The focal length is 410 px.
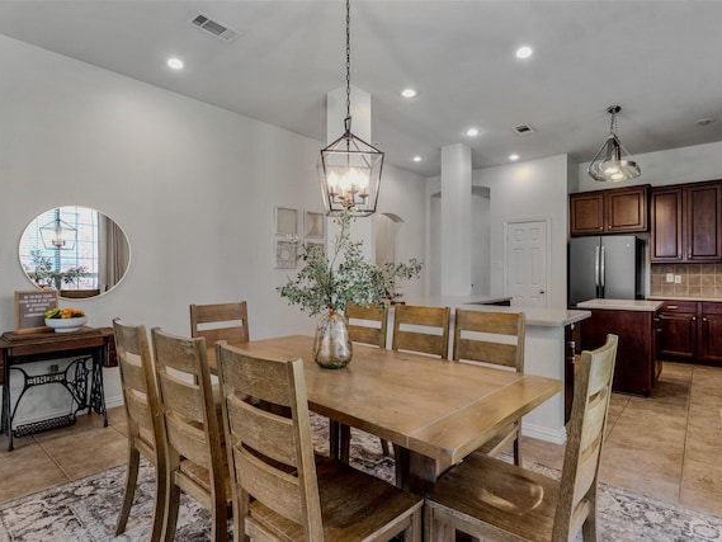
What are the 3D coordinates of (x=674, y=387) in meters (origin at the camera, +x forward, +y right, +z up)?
(4.27, 3.25, -1.21)

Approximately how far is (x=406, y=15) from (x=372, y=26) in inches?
9.8

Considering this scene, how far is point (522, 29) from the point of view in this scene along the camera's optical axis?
2922 millimetres

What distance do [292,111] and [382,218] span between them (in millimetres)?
3622

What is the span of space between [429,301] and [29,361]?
3.43 meters

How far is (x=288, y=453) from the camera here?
111cm

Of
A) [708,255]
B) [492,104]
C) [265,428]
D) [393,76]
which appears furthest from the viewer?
[708,255]

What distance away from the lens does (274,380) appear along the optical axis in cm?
109

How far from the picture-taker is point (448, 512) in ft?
4.28

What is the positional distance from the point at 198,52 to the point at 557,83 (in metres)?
3.12

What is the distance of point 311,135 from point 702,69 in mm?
3899

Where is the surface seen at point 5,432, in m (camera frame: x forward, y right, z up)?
(2.98, -2.59, -1.18)

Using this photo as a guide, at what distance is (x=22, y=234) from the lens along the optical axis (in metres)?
3.14

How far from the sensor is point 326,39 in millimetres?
3034

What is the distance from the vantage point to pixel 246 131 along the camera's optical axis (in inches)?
180

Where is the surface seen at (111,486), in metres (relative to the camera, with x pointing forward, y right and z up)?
(2.30, -1.40, -1.21)

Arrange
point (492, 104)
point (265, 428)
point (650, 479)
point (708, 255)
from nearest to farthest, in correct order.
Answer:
point (265, 428)
point (650, 479)
point (492, 104)
point (708, 255)

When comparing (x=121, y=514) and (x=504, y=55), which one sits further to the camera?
(x=504, y=55)

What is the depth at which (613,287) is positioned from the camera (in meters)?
5.55

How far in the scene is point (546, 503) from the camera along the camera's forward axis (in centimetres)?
131

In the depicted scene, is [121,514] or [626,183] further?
[626,183]

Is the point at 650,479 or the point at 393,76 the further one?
the point at 393,76

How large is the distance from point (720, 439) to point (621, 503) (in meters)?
1.46
